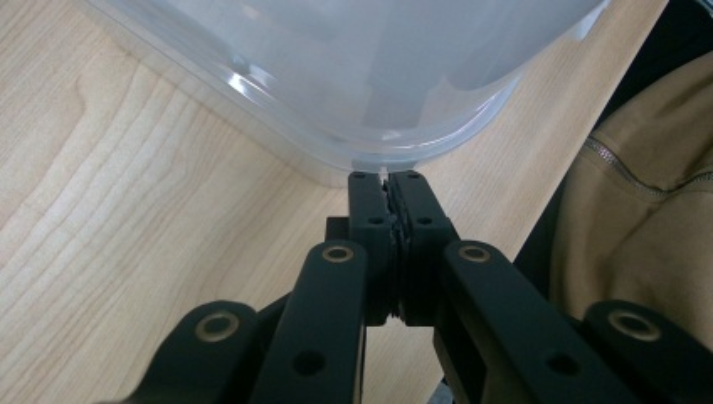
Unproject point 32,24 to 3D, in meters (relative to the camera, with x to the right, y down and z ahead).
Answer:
(-0.171, -0.094, 0.191)

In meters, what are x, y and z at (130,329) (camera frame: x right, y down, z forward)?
(-0.119, 0.066, 0.190)

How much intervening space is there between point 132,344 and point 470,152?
0.708 ft

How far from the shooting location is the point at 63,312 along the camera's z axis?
0.19 m

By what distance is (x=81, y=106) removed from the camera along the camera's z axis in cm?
19.2

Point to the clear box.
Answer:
[353,76]

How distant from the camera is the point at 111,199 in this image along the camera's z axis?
0.19 meters

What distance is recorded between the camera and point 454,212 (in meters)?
0.22

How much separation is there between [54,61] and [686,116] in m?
0.42

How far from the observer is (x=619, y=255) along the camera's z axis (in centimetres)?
24.6

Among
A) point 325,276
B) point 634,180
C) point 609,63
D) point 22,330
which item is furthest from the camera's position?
point 634,180

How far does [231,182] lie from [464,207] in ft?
0.45

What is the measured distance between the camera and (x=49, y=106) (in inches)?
7.50

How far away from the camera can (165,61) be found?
0.652ft

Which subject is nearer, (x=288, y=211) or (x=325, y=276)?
(x=325, y=276)

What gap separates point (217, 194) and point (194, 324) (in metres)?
0.15

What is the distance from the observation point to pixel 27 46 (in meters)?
0.19

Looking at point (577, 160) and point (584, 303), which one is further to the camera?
point (577, 160)
